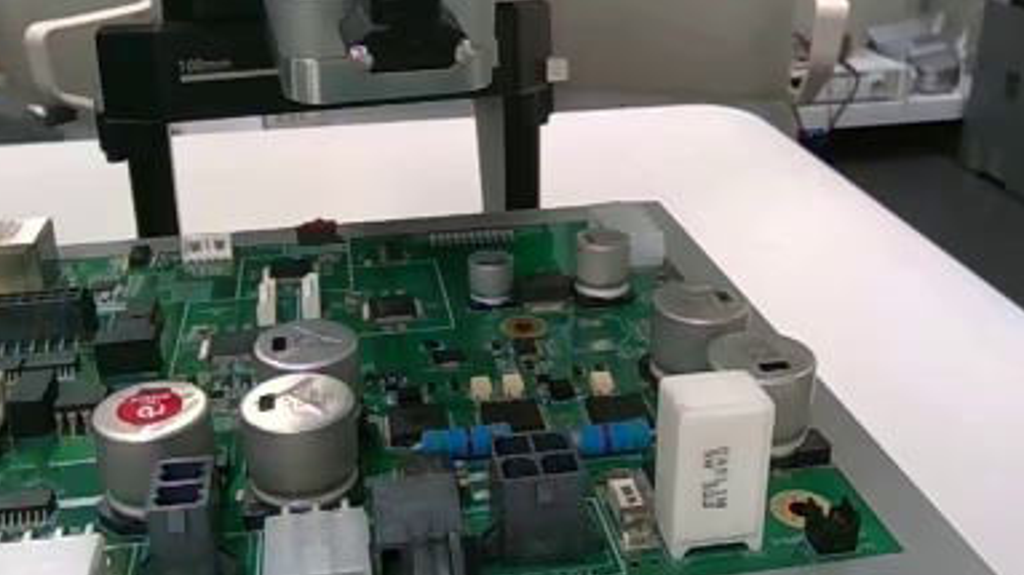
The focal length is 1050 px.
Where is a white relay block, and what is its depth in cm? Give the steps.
Position in the image: (712, 445)
Edges: (712, 545), (717, 374)
Apparent size = sqrt((717 - 712)^2 + (545 - 374)^2) = 171 px
Real size ≈ 2.5 cm
Depth = focal length * real size / apparent size = 1050 * 2.5 / 171 = 15.4 cm
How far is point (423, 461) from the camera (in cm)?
16.9
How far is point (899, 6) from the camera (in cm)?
291.5
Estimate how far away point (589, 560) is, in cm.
15.1
